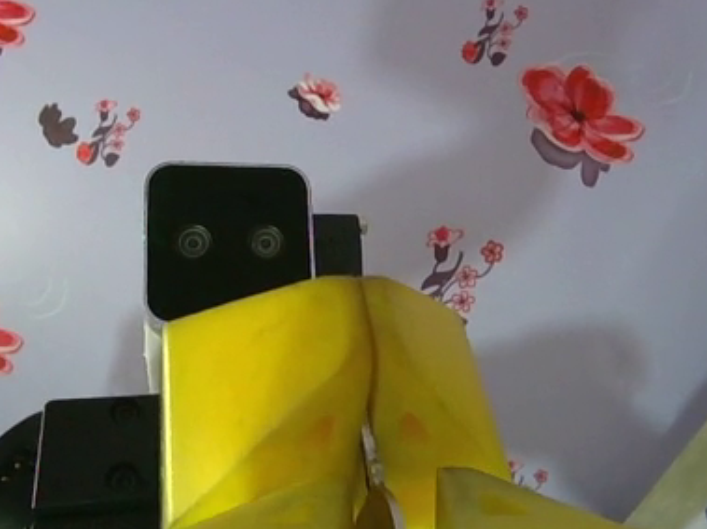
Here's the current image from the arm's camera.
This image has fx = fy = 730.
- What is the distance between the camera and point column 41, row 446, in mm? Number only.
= 153
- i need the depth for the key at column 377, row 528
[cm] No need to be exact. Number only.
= 10
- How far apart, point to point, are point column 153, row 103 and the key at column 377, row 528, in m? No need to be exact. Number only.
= 0.62
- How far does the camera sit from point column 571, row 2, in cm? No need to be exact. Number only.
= 62
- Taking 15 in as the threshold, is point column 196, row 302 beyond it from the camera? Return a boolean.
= False
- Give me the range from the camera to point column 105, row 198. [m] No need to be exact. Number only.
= 0.67
